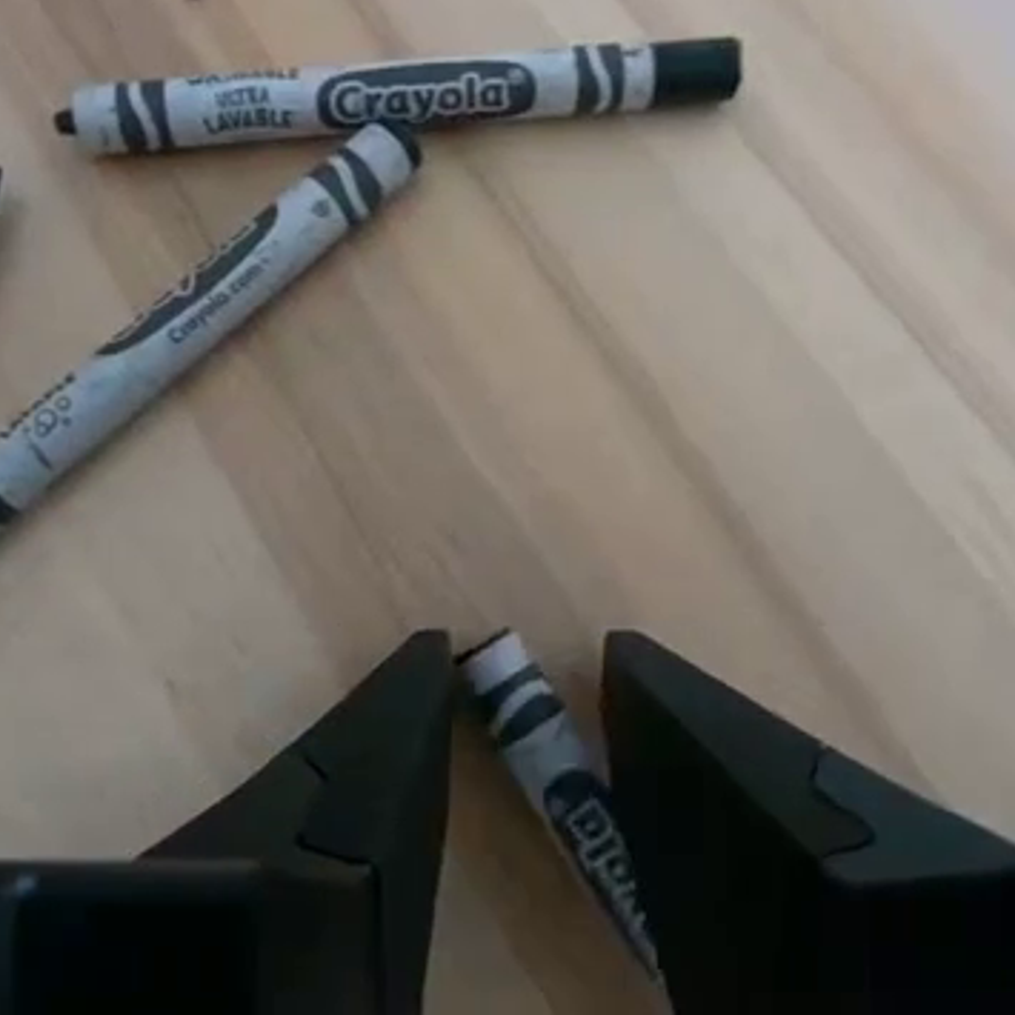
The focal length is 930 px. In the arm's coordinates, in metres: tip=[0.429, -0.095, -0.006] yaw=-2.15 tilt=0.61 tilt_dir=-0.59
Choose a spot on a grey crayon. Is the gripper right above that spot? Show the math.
Grey crayon: at (544, 747)
Where the gripper would land: (533, 663)
Offset right in the picture: about 0.001 m
Offset up in the picture: about -0.009 m
Picture right, in the arm's axes = (cos(yaw), sin(yaw)) = (cos(-2.15), sin(-2.15)) = (-0.547, -0.837)
Picture up, in the arm's axes = (-sin(yaw), cos(yaw)) = (0.837, -0.547)
Move = offset right * picture right + offset up * picture up = 0.001 * (-0.547, -0.837) + (-0.009) * (0.837, -0.547) = (-0.008, 0.004) m
Goal = tip + move = (0.429, -0.095) + (-0.008, 0.004) = (0.421, -0.091) m
Distance to move = sqrt((-0.008)^2 + 0.004^2) = 0.009 m
Lined up (within 0.02 m)? 0.009 < 0.02, so yes
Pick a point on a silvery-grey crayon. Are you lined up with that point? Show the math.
Silvery-grey crayon: at (150, 115)
Where the gripper would land: (533, 663)
Offset right in the picture: about -0.048 m
Offset up in the picture: about 0.069 m
Picture right, in the arm's axes = (cos(yaw), sin(yaw)) = (cos(-2.15), sin(-2.15)) = (-0.547, -0.837)
Picture up, in the arm's axes = (-sin(yaw), cos(yaw)) = (0.837, -0.547)
Move = offset right * picture right + offset up * picture up = -0.048 * (-0.547, -0.837) + 0.069 * (0.837, -0.547) = (0.084, 0.002) m
Goal = tip + move = (0.429, -0.095) + (0.084, 0.002) = (0.513, -0.093) m
Distance to move = sqrt(0.084^2 + 0.002^2) = 0.084 m
Lined up (within 0.02 m)? 0.084 >= 0.02, so no
